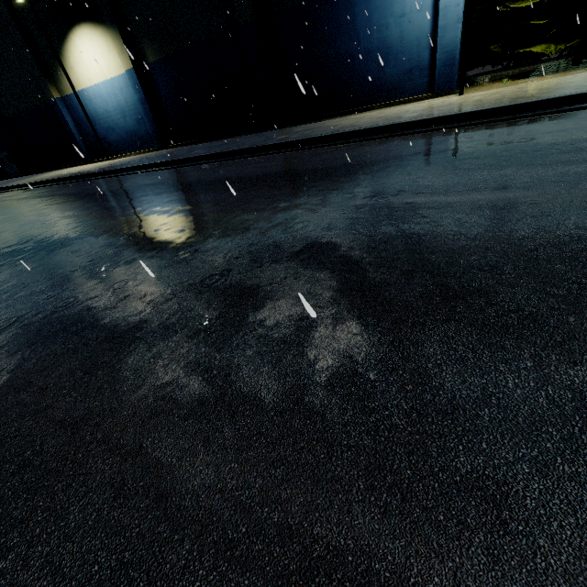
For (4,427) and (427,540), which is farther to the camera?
(4,427)

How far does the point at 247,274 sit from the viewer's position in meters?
3.08

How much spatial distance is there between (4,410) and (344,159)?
718 cm

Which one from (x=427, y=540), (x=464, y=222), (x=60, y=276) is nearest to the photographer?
(x=427, y=540)

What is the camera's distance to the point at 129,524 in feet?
4.30

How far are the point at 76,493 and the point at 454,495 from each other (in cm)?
177

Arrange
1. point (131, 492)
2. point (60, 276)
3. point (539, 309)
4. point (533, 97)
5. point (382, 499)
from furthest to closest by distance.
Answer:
point (533, 97)
point (60, 276)
point (539, 309)
point (131, 492)
point (382, 499)

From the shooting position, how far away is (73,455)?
166 cm

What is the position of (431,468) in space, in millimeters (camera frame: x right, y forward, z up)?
(594, 1264, -752)

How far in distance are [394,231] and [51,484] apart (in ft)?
11.1

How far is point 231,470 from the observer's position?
1.42m

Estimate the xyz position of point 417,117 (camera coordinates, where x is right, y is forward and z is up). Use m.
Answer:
(3.63, 8.56, 5.12)

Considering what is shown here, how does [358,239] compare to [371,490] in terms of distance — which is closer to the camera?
[371,490]

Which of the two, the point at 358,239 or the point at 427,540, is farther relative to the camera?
the point at 358,239

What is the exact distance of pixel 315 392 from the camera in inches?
67.0

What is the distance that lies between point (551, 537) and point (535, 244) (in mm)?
2284

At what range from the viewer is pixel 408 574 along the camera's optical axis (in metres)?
1.01

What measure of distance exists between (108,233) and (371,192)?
4825 mm

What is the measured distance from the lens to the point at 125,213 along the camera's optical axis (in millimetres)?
6762

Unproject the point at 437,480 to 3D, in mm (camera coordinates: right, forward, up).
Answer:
(598, 1224, -778)

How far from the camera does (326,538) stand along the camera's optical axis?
1.13 metres

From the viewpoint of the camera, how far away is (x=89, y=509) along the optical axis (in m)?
1.40

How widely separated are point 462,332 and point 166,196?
754 centimetres
